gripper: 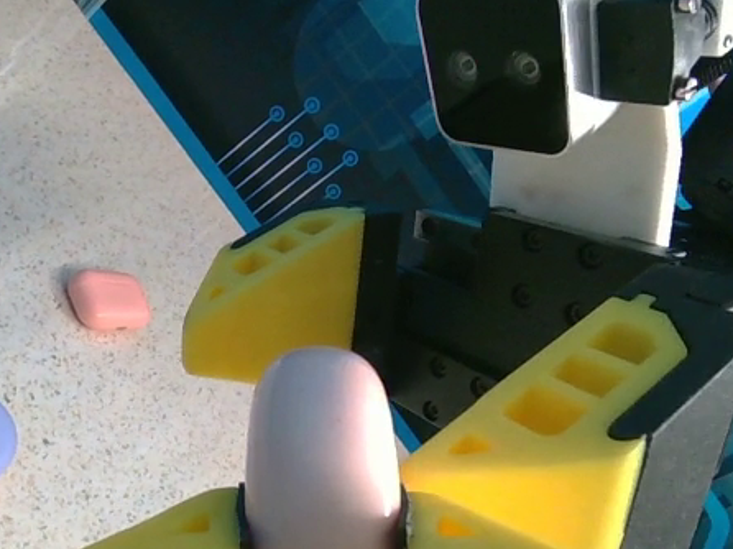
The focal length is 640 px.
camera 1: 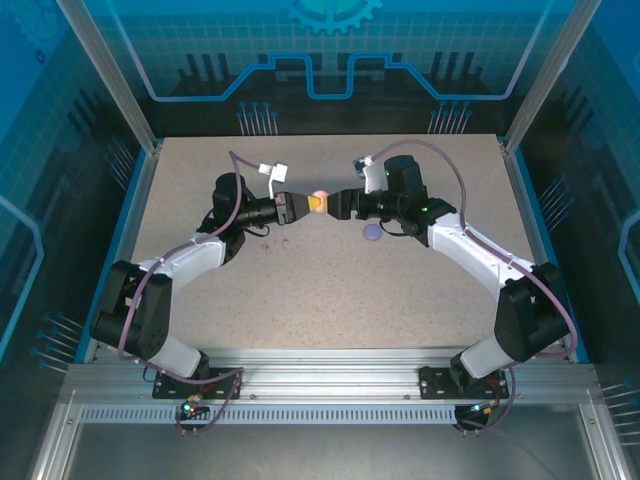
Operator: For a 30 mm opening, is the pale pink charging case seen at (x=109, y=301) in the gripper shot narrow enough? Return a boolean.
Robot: False
